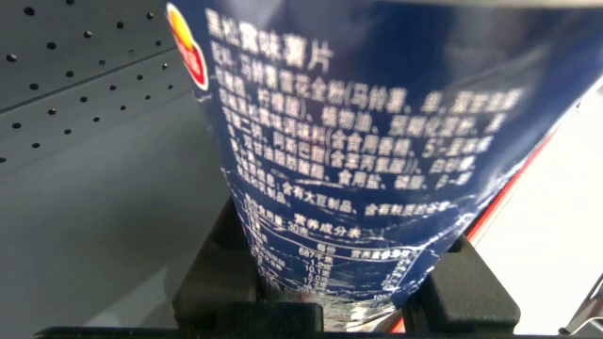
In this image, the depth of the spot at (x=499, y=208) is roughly 30.4 cm.
